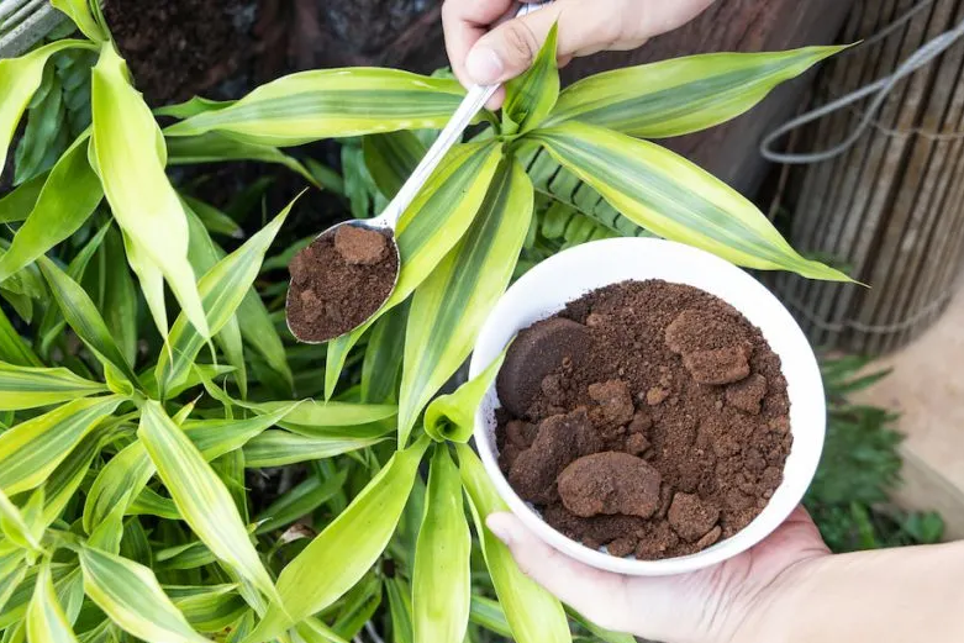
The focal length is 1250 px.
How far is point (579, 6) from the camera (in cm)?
47.5
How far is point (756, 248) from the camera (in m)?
0.45
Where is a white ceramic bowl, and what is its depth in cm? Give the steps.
Location: (680, 270)
Endpoints: (516, 280), (810, 480)
Size in pixels = sqrt((810 - 516)^2 + (480 - 280)^2) = 356 px
Real size ≈ 13.1 cm
Distance = focal length * real size / size in pixels = 1250 * 13.1 / 356 = 46.0 cm
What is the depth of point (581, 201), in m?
0.54
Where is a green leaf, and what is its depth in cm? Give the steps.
Location: (675, 198)
Endpoints: (540, 128), (843, 280)
Size in pixels = sqrt((843 - 540)^2 + (280 - 128)^2) = 339 px
Real size ≈ 12.5 cm
Distance = focal length * real size / size in pixels = 1250 * 12.5 / 339 = 46.1 cm
